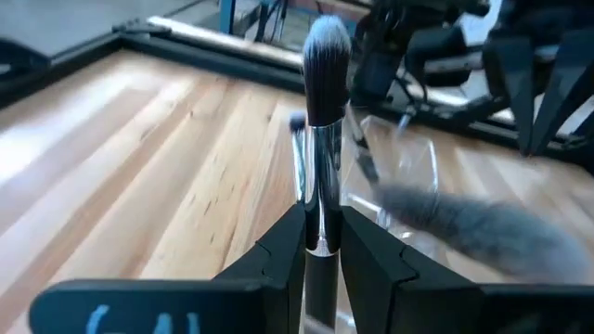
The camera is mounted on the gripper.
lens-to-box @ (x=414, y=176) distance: 13.4 inches
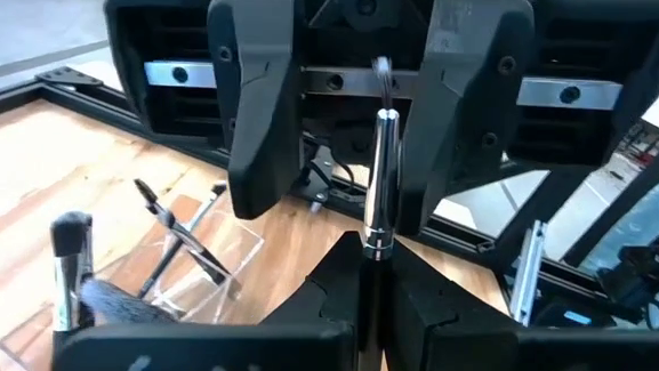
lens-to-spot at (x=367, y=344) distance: 3.4 inches
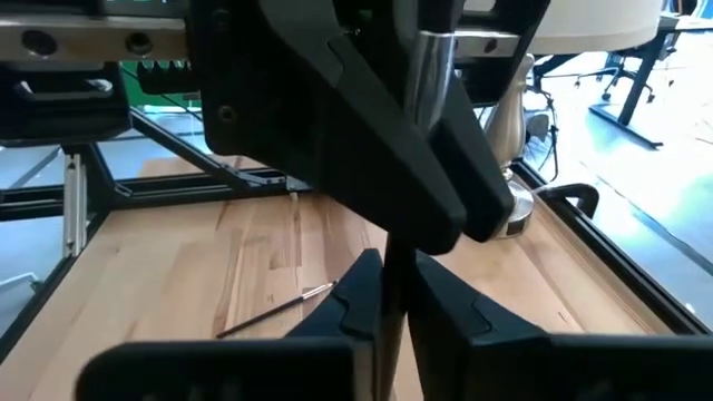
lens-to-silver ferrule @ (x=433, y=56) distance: 2.7 inches
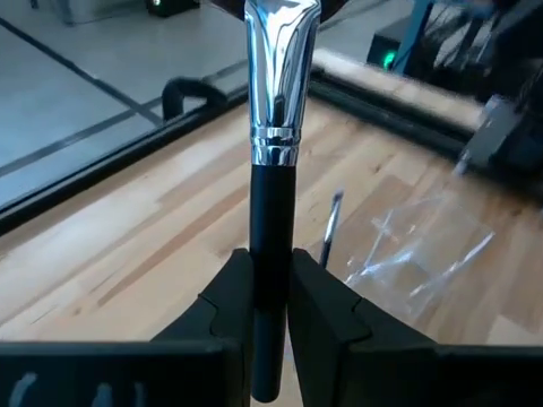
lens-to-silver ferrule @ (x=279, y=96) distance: 3.6 inches
